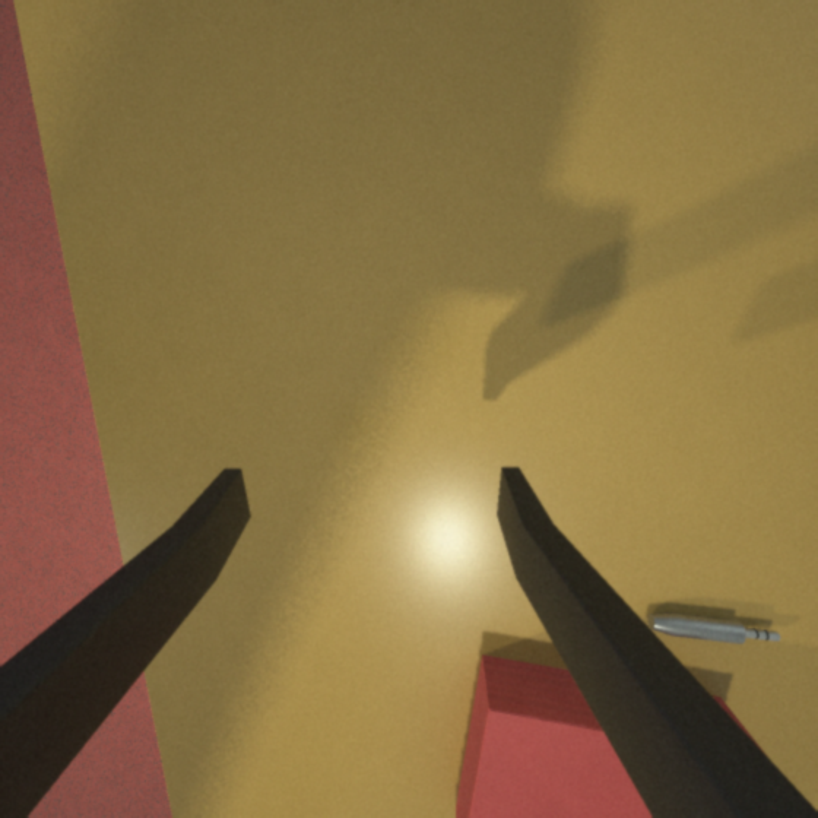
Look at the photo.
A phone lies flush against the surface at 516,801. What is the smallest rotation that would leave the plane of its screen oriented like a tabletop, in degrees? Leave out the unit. 0
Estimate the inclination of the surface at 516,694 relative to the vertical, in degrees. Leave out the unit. 0
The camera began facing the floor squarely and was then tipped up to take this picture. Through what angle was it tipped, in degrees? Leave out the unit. 9
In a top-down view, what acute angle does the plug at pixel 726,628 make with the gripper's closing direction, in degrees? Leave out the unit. 4
